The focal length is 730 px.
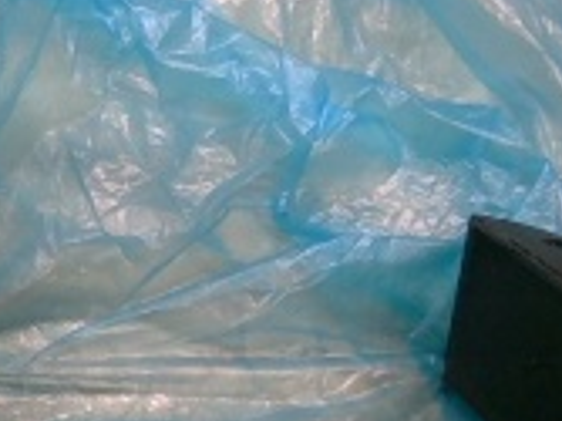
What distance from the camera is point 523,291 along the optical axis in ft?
0.292

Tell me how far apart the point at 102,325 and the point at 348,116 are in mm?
57

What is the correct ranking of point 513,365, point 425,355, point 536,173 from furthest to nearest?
point 536,173 → point 425,355 → point 513,365

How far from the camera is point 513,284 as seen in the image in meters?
0.091

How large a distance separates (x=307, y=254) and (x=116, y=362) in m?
0.037

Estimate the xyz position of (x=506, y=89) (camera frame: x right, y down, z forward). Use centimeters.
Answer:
(4.0, -2.2, 14.5)

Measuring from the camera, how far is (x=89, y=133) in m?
0.125

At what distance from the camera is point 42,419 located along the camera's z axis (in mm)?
114

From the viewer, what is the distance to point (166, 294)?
0.122m

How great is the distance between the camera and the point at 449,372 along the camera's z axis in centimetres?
10.9

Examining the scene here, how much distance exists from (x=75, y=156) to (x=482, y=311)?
69mm

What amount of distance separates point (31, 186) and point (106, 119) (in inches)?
0.70

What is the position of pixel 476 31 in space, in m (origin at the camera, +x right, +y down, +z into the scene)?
(0.035, -0.033, 0.146)

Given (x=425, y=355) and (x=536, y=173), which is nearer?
(x=425, y=355)

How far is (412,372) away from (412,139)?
44 millimetres

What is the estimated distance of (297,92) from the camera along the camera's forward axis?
0.135 m

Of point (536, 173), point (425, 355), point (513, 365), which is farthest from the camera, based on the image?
point (536, 173)

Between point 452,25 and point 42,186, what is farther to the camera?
point 452,25

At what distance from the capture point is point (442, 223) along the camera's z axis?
0.135m

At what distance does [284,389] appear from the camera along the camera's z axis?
123 mm

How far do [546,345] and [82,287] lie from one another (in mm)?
70

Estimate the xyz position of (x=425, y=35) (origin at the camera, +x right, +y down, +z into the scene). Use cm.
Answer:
(2.6, -3.3, 14.6)

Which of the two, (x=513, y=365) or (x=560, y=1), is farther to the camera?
(x=560, y=1)
